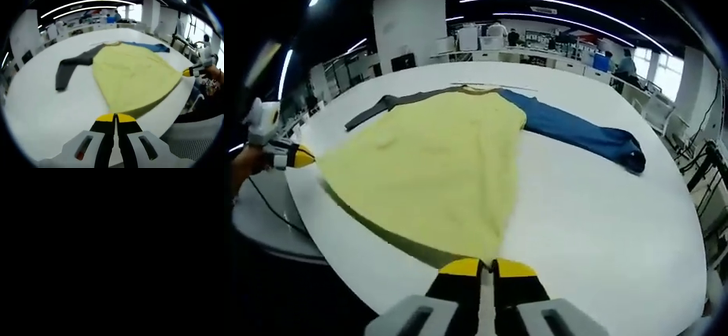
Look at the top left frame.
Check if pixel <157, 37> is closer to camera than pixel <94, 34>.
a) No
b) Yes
a
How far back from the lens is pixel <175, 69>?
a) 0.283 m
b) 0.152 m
a
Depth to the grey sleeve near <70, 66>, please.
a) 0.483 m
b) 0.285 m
b
